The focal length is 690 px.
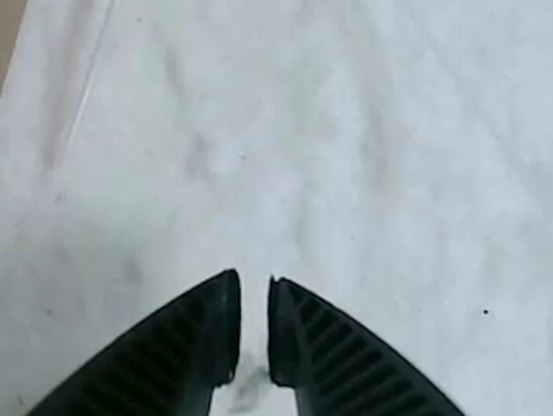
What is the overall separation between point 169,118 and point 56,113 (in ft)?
0.10

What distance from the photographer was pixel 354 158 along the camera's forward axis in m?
0.22

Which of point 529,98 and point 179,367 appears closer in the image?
point 179,367

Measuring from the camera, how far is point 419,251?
0.704 ft

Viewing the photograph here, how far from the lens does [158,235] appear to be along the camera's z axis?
0.19 meters

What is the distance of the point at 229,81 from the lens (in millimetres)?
213

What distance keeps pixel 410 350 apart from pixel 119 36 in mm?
127

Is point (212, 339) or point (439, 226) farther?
point (439, 226)

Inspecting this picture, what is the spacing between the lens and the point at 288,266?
20.2 cm

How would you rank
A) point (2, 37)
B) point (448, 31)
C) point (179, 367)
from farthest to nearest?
point (448, 31) → point (2, 37) → point (179, 367)

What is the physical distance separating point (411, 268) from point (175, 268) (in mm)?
72

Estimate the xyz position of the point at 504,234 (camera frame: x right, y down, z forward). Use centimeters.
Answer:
(7.4, 0.9, 22.4)

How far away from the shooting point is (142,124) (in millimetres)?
202

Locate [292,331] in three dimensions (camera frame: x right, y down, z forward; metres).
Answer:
(0.003, 0.023, 0.126)

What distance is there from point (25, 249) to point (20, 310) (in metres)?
0.02

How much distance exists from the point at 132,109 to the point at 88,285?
0.05 meters

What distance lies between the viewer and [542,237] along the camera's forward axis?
0.745 feet

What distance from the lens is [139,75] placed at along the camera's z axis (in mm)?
206

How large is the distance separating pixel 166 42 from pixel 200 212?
0.05 meters

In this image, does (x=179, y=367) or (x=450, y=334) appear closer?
(x=179, y=367)

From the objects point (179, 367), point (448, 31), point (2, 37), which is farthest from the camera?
point (448, 31)

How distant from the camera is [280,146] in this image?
211 mm

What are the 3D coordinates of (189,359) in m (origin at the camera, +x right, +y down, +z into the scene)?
(-0.014, 0.025, 0.116)
